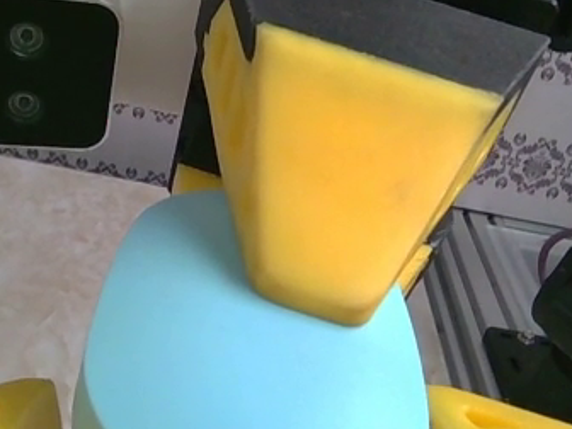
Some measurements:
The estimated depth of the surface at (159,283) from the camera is 8.1 cm.
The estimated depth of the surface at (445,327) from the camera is 61.0 cm.
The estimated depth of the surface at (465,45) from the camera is 10.5 cm.
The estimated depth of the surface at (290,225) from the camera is 8.4 cm.
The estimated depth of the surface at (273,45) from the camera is 8.9 cm.
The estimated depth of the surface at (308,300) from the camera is 8.2 cm.
